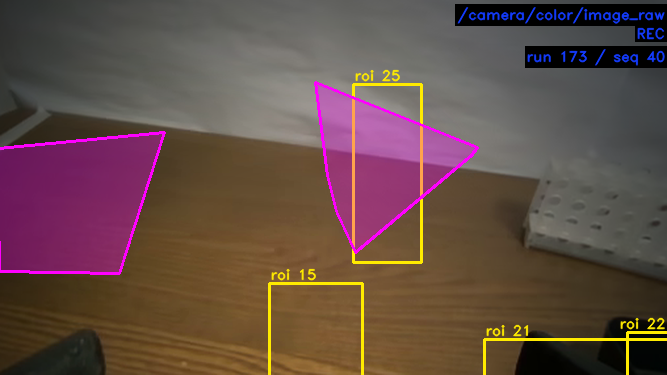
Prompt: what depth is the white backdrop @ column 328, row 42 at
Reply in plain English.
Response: About 57.1 cm.

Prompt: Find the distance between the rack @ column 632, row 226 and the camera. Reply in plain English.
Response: It's about 44.8 cm away.

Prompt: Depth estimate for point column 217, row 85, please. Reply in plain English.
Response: About 61.6 cm from the camera.

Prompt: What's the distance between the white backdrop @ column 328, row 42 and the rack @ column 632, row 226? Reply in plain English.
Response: It comes to 40.7 cm.

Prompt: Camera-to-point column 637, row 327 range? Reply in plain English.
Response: The depth is 32.0 cm.

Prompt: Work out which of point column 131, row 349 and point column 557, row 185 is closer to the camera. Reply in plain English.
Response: Looks like point column 131, row 349.

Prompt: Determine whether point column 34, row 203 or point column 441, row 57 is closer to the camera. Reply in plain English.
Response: Point column 34, row 203 is closer to the camera.

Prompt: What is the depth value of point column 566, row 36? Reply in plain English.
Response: It's roughly 54.4 cm from the lens.

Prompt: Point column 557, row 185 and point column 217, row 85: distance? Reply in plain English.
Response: Approximately 45.6 cm.

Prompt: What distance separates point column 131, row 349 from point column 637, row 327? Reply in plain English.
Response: My estimate is 36.7 cm.

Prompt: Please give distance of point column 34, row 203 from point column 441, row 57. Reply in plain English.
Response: Roughly 51.5 cm in a straight line.

